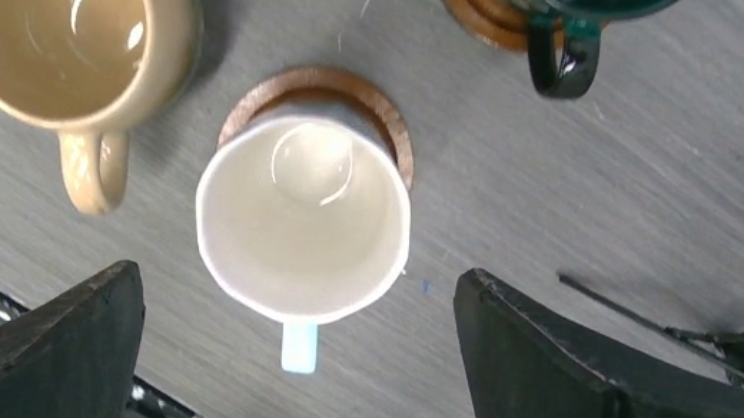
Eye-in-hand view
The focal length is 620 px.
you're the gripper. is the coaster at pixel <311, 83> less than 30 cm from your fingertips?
Yes

